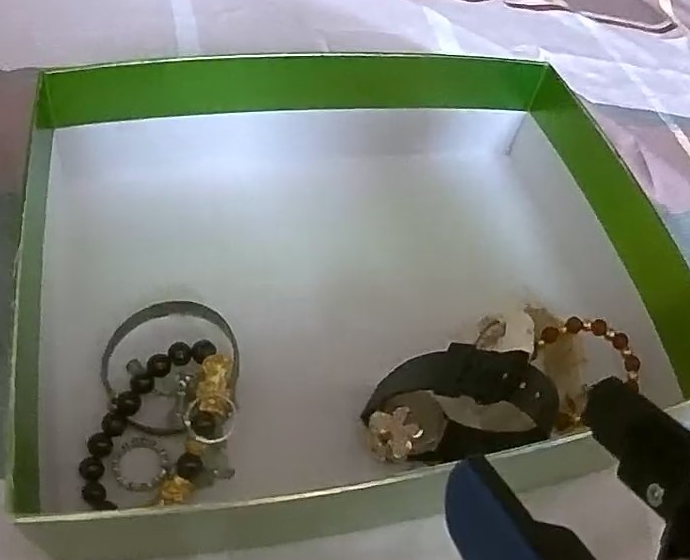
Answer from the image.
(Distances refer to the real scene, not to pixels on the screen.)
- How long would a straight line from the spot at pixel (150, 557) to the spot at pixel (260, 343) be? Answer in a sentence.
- The direct distance between the spot at pixel (150, 557) and the spot at pixel (260, 343) works out to 10.3 centimeters.
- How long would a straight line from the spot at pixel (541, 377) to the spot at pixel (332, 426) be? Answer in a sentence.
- The direct distance between the spot at pixel (541, 377) and the spot at pixel (332, 426) works out to 8.9 centimeters.
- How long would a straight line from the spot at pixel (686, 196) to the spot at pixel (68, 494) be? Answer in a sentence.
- The direct distance between the spot at pixel (686, 196) and the spot at pixel (68, 494) works out to 41.3 centimeters.
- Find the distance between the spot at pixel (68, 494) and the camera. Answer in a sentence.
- Measured from the camera, the spot at pixel (68, 494) is 20.4 centimeters away.
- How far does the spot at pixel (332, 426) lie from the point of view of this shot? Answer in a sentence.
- Looking through the camera, the spot at pixel (332, 426) is about 24.8 centimeters away.
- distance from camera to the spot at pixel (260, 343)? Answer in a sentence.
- The camera's distance to the spot at pixel (260, 343) comes out to 26.3 centimeters.
